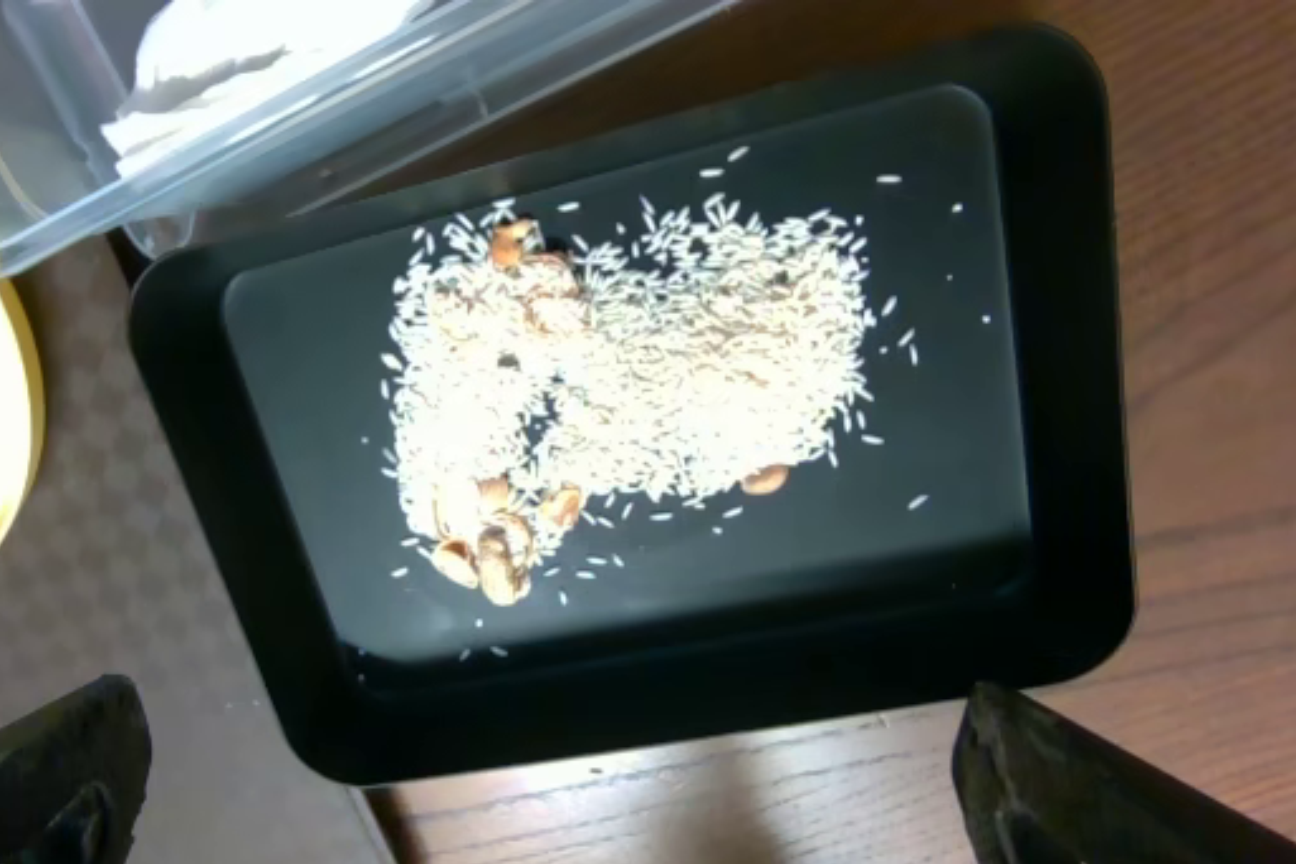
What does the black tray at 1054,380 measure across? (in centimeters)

Around 19.2 cm

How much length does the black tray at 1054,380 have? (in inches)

Around 10.8 in

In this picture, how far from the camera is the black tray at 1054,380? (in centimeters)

Around 24.5 cm

